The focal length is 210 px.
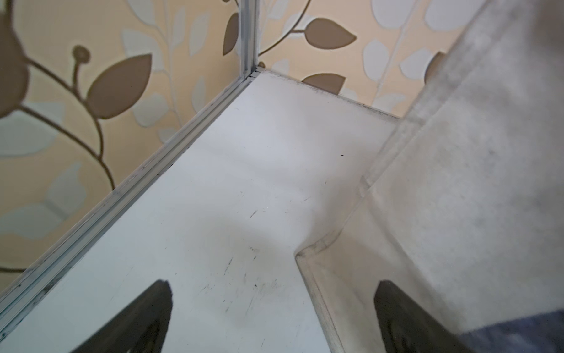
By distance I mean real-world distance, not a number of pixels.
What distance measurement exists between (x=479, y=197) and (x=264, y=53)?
21.41 inches

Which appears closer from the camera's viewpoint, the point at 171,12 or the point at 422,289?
the point at 422,289

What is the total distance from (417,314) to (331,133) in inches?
14.36

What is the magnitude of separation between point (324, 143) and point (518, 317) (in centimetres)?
32.1

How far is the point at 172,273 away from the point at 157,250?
32mm

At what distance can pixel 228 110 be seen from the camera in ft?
1.322

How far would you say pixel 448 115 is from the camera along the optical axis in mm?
105

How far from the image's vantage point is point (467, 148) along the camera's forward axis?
101mm

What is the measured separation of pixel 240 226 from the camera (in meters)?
0.274

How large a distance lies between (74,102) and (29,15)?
7.4cm

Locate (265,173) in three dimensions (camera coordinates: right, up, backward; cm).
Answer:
(-2.6, 0.5, -33.0)

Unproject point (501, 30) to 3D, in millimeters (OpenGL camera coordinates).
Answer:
(83, 52, -83)

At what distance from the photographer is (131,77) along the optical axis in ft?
0.875

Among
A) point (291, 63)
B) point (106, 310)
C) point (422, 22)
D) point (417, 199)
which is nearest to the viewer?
point (417, 199)

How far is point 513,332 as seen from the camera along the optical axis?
9.4cm

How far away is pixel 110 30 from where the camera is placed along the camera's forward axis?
0.221 metres

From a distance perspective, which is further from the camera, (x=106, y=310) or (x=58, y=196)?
(x=58, y=196)

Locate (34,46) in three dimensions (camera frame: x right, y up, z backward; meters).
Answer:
(-0.215, 0.105, -0.172)

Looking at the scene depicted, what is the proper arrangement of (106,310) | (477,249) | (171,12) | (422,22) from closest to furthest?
(477,249) → (106,310) → (171,12) → (422,22)

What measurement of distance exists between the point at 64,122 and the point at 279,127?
294 mm

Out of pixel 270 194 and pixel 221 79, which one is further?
pixel 221 79

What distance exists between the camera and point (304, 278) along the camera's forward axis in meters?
0.250

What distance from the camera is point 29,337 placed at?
7.17 inches
